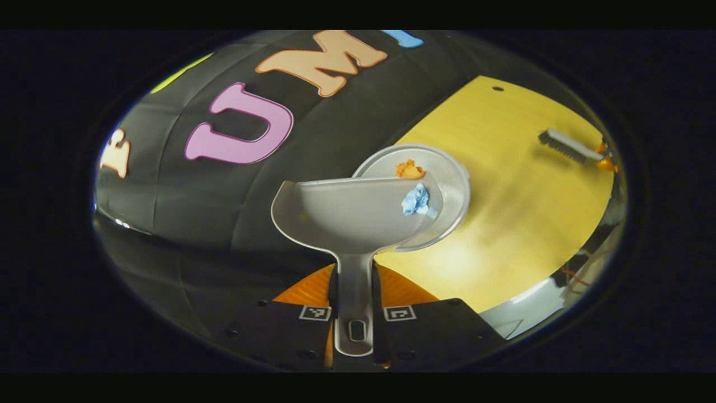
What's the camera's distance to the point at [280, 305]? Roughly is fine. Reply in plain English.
About 7 centimetres from the camera.
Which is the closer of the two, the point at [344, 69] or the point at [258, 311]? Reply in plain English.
It looks like the point at [258, 311] is nearer.
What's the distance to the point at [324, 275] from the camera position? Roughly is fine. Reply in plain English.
The point at [324, 275] sits about 11 centimetres away.
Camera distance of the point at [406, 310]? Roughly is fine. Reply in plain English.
Close to 7 centimetres.
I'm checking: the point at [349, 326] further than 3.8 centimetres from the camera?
yep
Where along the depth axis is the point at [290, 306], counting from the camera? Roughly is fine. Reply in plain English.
Estimated at 7 centimetres.
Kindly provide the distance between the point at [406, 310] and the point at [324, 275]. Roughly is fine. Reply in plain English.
Straight line: 7 centimetres.
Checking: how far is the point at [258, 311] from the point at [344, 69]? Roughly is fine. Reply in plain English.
Close to 52 centimetres.
